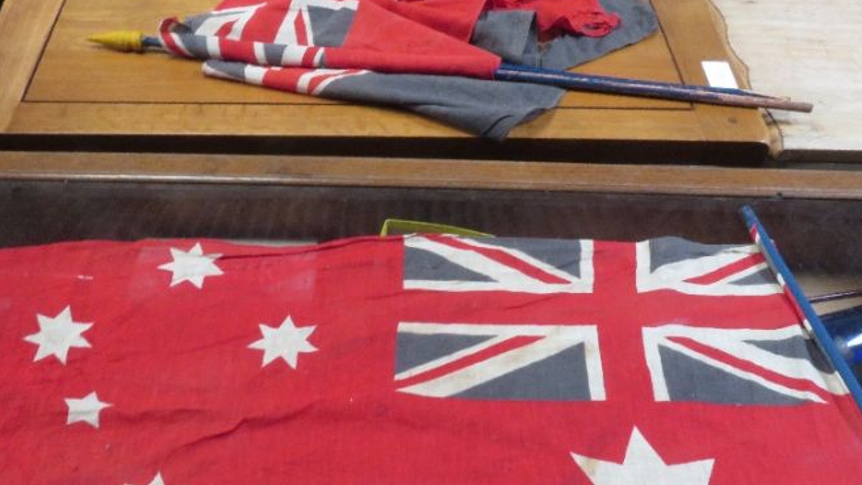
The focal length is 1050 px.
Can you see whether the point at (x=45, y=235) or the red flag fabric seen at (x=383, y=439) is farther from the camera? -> point at (x=45, y=235)
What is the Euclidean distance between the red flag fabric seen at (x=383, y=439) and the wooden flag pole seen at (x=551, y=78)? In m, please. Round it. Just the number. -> 0.53
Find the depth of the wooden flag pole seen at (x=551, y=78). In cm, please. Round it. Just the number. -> 116
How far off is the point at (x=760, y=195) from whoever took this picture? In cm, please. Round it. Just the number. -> 98
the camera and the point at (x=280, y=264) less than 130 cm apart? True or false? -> true
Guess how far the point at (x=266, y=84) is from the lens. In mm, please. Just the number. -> 1158
